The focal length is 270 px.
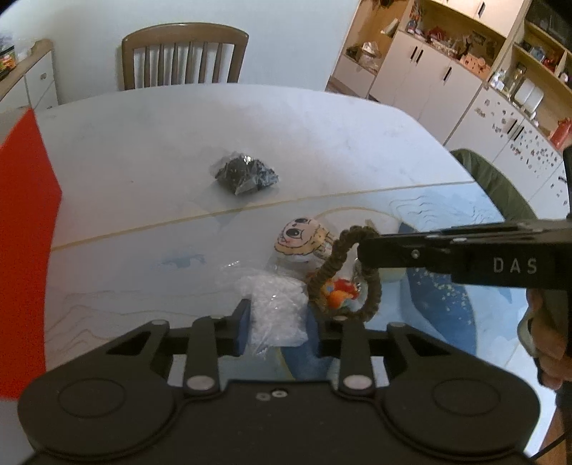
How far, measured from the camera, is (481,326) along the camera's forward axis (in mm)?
237

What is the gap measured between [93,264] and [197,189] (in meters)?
0.119

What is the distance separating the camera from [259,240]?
22.9 cm

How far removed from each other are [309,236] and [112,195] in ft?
0.618

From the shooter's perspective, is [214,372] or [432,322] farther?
[432,322]

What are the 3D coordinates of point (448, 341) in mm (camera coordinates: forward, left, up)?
(216, -165, -95)

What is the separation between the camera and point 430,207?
333 mm

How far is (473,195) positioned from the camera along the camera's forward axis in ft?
1.345

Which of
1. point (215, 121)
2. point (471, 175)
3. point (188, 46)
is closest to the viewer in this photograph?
point (215, 121)

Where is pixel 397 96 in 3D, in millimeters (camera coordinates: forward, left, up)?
(1880, -985, 1279)

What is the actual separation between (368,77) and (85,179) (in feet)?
8.593

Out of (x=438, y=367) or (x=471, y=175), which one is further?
(x=471, y=175)

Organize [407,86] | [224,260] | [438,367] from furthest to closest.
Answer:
[407,86] → [224,260] → [438,367]

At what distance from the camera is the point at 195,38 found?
65.0 centimetres

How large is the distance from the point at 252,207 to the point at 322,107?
11.24 inches

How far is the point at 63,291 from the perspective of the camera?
0.153 metres

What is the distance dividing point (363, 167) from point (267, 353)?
0.270 meters

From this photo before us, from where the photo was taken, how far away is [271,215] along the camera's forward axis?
24.8cm

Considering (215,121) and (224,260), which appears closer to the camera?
(224,260)

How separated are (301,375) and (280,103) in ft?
1.269

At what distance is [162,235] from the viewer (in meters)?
0.207

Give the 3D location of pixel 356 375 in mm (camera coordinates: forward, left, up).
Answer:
(64, -20, -35)

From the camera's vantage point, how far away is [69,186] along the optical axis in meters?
0.206
